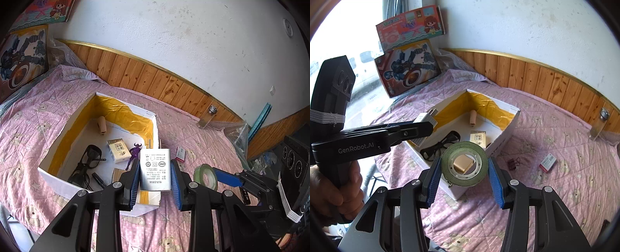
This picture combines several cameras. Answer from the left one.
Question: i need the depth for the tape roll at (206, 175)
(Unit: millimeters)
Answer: 147mm.

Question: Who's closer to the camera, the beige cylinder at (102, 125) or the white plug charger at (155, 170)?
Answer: The white plug charger.

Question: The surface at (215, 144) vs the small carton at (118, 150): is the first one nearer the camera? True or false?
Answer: False.

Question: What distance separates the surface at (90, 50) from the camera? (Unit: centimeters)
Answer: 53.2cm.

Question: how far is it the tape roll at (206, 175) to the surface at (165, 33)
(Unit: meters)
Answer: 0.731m.

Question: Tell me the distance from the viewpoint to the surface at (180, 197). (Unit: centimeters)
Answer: 7.0cm.

